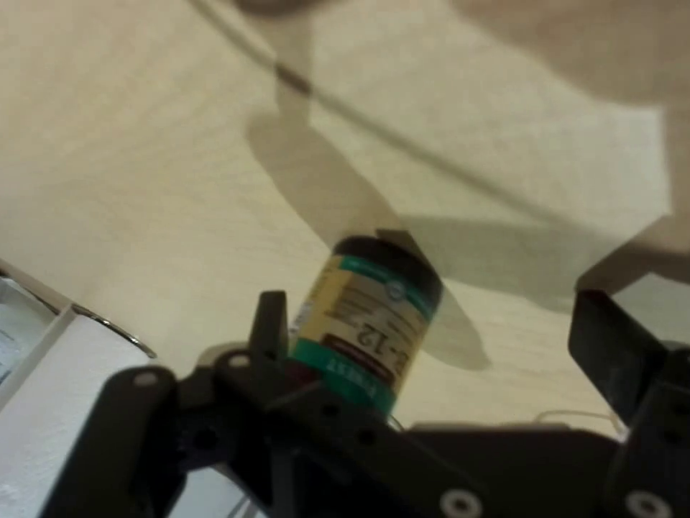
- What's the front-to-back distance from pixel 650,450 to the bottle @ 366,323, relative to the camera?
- around 8.8 cm
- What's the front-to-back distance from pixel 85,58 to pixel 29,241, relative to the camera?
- around 33.6 cm
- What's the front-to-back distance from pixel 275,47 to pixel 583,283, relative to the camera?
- around 2.5 cm
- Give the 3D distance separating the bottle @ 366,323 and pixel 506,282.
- around 5.4 cm
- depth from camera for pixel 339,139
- around 16.3 cm
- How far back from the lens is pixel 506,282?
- around 18.7 cm
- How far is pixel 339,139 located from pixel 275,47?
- around 3.3 cm
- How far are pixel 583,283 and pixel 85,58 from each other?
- around 19.1 cm
